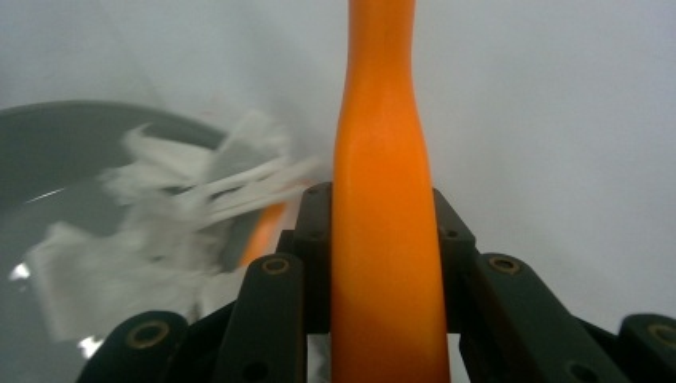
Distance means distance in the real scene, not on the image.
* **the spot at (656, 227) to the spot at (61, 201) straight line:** 25.7 centimetres
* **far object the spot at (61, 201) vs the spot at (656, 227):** the spot at (61, 201)
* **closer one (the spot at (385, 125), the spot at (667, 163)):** the spot at (385, 125)
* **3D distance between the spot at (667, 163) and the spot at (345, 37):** 14.7 centimetres
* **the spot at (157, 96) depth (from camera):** 17.2 centimetres
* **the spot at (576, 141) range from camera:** 14.3 centimetres
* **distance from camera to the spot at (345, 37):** 17.1 centimetres
